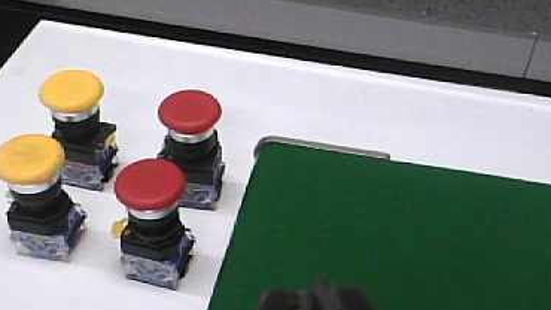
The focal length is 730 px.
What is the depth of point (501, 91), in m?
0.604
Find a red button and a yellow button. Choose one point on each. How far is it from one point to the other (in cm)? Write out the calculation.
Red button: at (189, 112), depth ≈ 44.4 cm
Yellow button: at (30, 160), depth ≈ 40.5 cm
Offset in the image plane ≈ 8.6 cm
Depth offset = 44.4 − 40.5 = 3.9 cm
Total distance = √(offset in the image plane² + depth offset²) = √(8.6² + 3.9²) = 9.4 cm
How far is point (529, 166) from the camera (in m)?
0.540
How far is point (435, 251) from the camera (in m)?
0.386
